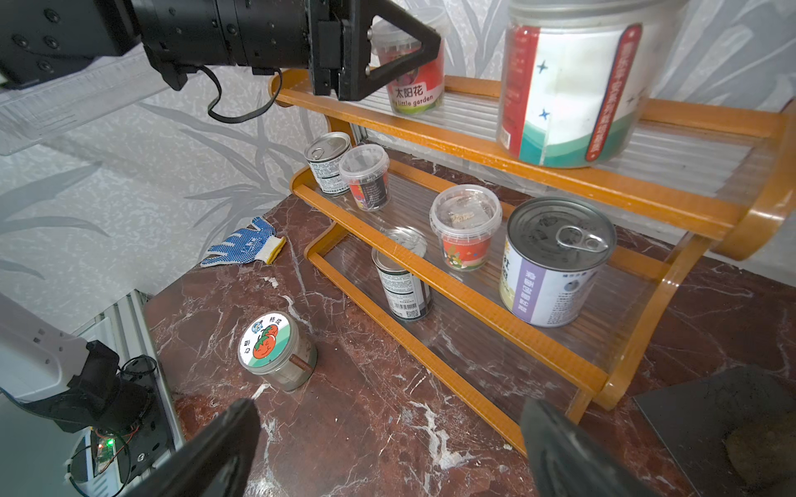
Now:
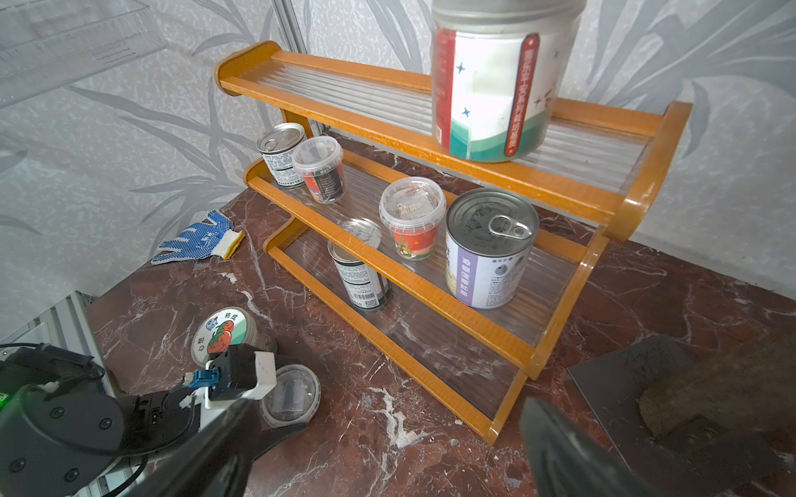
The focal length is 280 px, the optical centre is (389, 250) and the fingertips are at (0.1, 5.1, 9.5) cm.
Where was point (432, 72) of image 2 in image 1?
[503, 74]
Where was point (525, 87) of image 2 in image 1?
[618, 85]
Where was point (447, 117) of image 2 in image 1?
[520, 121]
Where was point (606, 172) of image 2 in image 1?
[710, 178]
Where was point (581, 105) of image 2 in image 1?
[675, 105]
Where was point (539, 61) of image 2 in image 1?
[639, 55]
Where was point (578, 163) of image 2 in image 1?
[673, 169]
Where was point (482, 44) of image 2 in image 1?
[571, 40]
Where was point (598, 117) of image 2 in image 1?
[695, 117]
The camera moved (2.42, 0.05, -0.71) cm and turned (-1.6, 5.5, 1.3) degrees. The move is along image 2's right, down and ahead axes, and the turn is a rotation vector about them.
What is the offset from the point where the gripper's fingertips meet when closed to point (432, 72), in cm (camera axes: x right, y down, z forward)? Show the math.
Same point in image 1: (503, 74)
Lens distortion: small
With the camera's turn undone = (503, 74) rotated by (1.6, -5.5, -1.3) degrees = (470, 67)
Shift in x = 470 − 432 = 38 px
Pixels from centre = 470 − 389 = 81 px
Depth = (focal length × move right − pixels from centre × move ahead) ÷ shift = (280 × 2.42 − 81 × (-0.71)) ÷ 38 = (677.6 − (-57.51)) ÷ 38 = 735.11 ÷ 38 = 19.3 cm
Right of the camera ≈ 3.0 cm
Down from the camera ≈ -11.4 cm
From the fingertips = (right, down, depth) − fingertips = (3.0, -11.4, 19.3) − (0.1, 5.1, 9.5) = (2.9, -16.5, 9.8) cm
Is that point where the fingertips would close? no
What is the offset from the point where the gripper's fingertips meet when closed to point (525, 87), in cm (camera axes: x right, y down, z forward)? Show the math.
Same point in image 1: (618, 85)
Lens distortion: small
With the camera's turn undone = (618, 85) rotated by (1.6, -5.5, -1.3) degrees = (576, 82)
Shift in x = 576 − 525 = 51 px
Pixels from centre = 576 − 389 = 187 px
Depth = (focal length × move right − pixels from centre × move ahead) ÷ shift = (280 × 2.42 − 187 × (-0.71)) ÷ 51 = (677.6 − (-132.77)) ÷ 51 = 810.37 ÷ 51 = 15.9 cm
Right of the camera ≈ 7.8 cm
Down from the camera ≈ -8.6 cm
From the fingertips = (right, down, depth) − fingertips = (7.8, -8.6, 15.9) − (0.1, 5.1, 9.5) = (7.7, -13.7, 6.4) cm
Is that point where the fingertips would close? no
